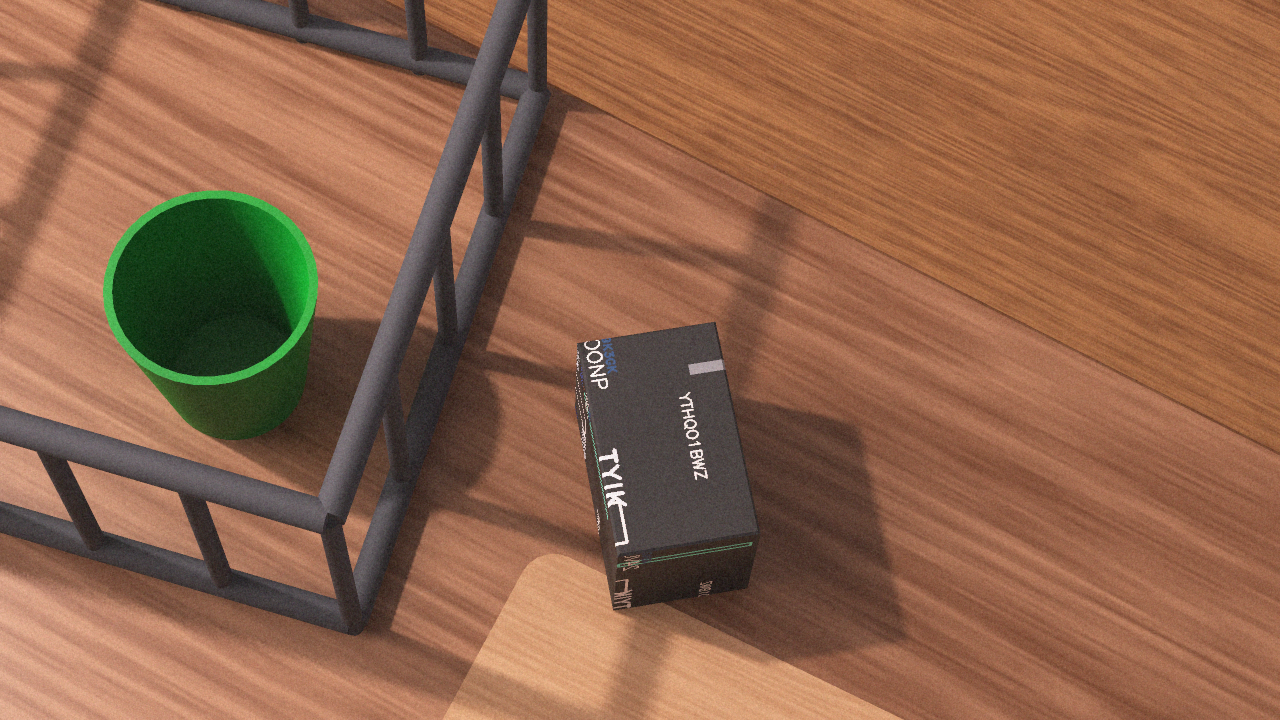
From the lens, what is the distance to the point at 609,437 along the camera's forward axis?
842 mm

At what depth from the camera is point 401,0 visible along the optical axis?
71.15 inches

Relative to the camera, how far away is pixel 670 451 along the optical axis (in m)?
0.841

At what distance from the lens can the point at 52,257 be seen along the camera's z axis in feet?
3.043

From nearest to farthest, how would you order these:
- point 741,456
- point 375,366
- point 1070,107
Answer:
1. point 375,366
2. point 741,456
3. point 1070,107

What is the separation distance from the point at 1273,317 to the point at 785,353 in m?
0.897

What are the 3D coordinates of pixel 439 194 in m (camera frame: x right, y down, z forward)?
(-0.064, -0.053, 0.811)

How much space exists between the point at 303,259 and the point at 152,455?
0.103 metres

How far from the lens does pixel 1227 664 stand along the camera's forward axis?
0.884 metres

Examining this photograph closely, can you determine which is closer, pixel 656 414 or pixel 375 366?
pixel 375 366

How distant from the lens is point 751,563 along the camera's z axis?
0.861m

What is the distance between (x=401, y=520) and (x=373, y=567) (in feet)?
0.067

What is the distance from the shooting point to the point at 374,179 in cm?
94.4

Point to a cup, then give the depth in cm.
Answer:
[216, 309], 91.1 cm

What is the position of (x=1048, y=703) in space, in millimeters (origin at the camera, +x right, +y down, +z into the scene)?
(140, 118, 876)

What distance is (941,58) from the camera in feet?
5.920

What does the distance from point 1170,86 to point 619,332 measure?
975 millimetres
